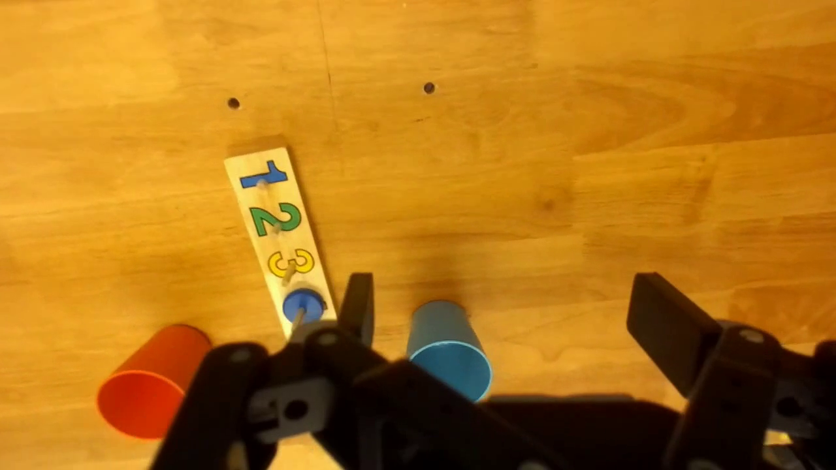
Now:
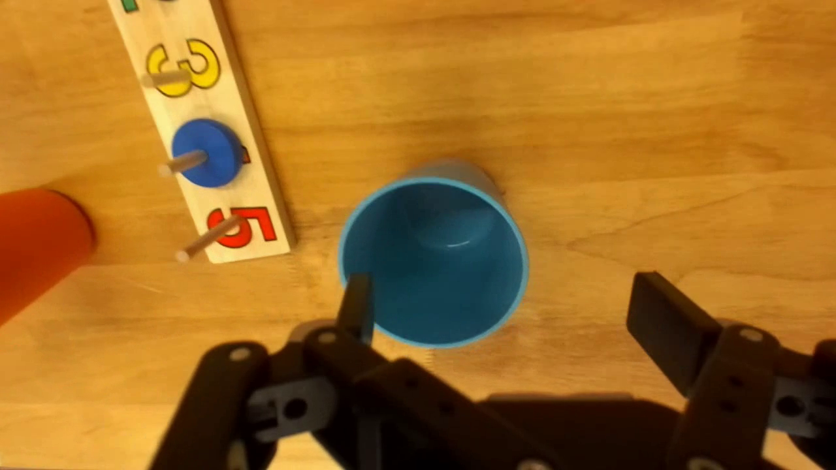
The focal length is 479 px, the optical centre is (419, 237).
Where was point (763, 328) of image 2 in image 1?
[602, 372]
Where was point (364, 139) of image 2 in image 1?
[392, 291]
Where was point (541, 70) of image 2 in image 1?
[489, 258]
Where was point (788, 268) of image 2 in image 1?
[611, 344]
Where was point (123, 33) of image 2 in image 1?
[255, 246]
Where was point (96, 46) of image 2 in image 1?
[229, 246]
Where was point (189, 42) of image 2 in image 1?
[296, 250]
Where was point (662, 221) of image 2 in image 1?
[551, 325]
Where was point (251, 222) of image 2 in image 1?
hidden
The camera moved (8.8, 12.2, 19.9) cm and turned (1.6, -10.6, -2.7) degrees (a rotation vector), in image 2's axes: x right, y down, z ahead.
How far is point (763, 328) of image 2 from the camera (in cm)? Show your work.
Same point in image 1: (602, 372)
Lens distortion: small
Corrected for the turn = (602, 372) rotated by (-1.6, 10.6, 2.7) degrees = (707, 412)
Disparity in y = 412 - 328 = 84 px
Pixels from centre = 412 - 237 = 175 px
Depth = (focal length * move down - pixels from centre * move ahead) / disparity = (479 * 12.2 - 175 * 19.9) / 84 = (5843.8 - 3482.5) / 84 = 2361.3 / 84 = 28.1 cm
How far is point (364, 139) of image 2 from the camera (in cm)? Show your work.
Same point in image 1: (392, 291)
Lens distortion: small
Corrected for the turn = (392, 291) rotated by (-1.6, 10.6, 2.7) degrees = (478, 306)
Disparity in y = 306 - 139 = 167 px
Pixels from centre = 306 - 237 = 69 px
Depth = (focal length * move down - pixels from centre * move ahead) / disparity = (479 * 12.2 - 69 * 19.9) / 167 = (5843.8 - 1373.1) / 167 = 4470.7 / 167 = 26.8 cm
